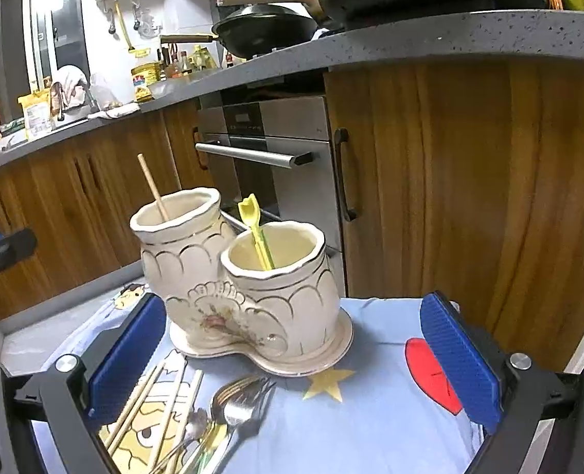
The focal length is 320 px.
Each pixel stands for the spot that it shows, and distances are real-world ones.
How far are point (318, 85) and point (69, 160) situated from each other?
1128 millimetres

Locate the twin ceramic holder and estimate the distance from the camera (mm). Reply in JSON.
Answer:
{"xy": [243, 278], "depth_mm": 216}

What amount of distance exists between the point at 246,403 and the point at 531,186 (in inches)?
13.63

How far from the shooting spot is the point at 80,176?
1118mm

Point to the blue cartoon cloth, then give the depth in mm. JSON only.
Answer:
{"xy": [346, 438], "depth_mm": 202}

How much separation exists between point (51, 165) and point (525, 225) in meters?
1.493

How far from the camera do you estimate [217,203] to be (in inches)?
9.88

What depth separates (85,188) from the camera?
114.8cm

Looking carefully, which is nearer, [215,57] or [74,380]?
[74,380]

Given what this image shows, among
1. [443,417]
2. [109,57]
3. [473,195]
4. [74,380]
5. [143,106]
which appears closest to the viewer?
[74,380]

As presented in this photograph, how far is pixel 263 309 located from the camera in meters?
0.220

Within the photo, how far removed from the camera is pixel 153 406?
0.808 ft

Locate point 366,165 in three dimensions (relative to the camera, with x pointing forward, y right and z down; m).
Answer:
(0.451, 0.111, -0.104)

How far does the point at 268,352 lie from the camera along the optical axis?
0.246 metres

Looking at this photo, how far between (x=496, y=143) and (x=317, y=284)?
0.243 metres

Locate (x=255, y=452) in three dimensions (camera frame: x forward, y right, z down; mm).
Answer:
(202, -27, 166)

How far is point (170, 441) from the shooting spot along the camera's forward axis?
0.699ft

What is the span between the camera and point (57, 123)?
1255mm

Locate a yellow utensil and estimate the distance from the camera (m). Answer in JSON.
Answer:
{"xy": [257, 235], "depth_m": 0.266}
